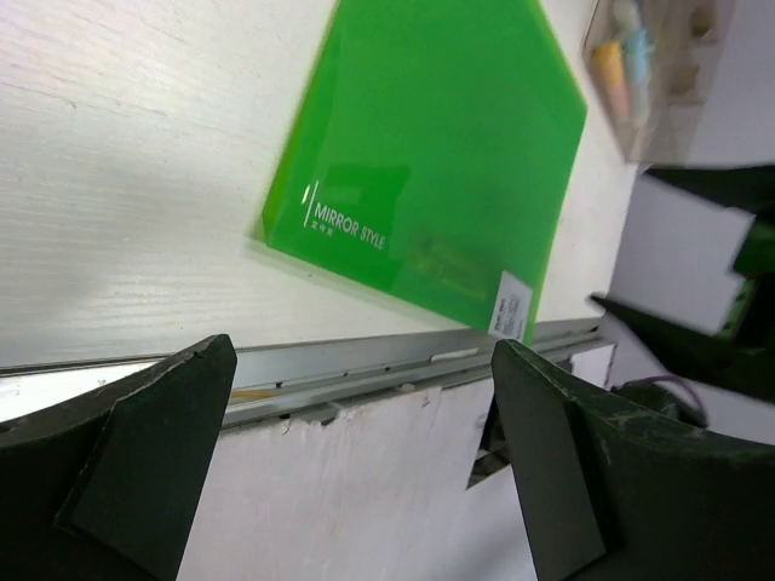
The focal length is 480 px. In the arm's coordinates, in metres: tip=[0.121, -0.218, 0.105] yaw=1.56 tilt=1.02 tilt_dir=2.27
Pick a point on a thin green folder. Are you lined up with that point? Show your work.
Thin green folder: at (420, 182)
Where the gripper would land, going straight down: (205, 296)
Offset right in the image ≈ 0.146 m
Offset up in the image ≈ 0.041 m
Image right, in the arm's axes = (cos(yaw), sin(yaw)) = (cos(1.56), sin(1.56)) = (0.011, 1.000)
Image up, in the arm's axes = (-sin(yaw), cos(yaw)) = (-1.000, 0.011)
Move = offset right * image right + offset up * image up = 0.146 * (0.011, 1.000) + 0.041 * (-1.000, 0.011) = (-0.039, 0.146) m
Target = tip + move = (0.121, -0.218) + (-0.039, 0.146) = (0.082, -0.072) m
Length of the move = sqrt((-0.039)^2 + 0.146^2) = 0.151 m
Lined up (within 0.02 m)? 0.151 >= 0.02, so no
